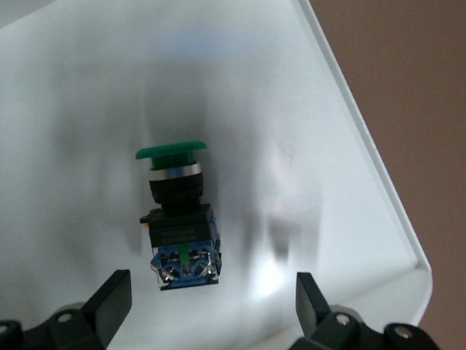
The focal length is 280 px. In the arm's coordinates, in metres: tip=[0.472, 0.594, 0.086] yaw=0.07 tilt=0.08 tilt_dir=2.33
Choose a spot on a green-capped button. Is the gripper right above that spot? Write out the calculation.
Green-capped button: at (176, 218)
Spot straight below the gripper: (216, 278)
Offset right in the image ≈ -0.020 m
Offset up in the image ≈ 0.038 m
Image right, in the arm's axes = (cos(yaw), sin(yaw)) = (cos(0.07), sin(0.07)) = (0.998, 0.070)
Image up, in the arm's axes = (-sin(yaw), cos(yaw)) = (-0.070, 0.998)
Move = offset right * image right + offset up * image up = -0.020 * (0.998, 0.070) + 0.038 * (-0.070, 0.998) = (-0.023, 0.037) m
Target = tip + move = (0.472, 0.594) + (-0.023, 0.037) = (0.449, 0.631) m
Length of the move = sqrt((-0.023)^2 + 0.037^2) = 0.044 m
Lined up (within 0.02 m)? 0.044 >= 0.02, so no
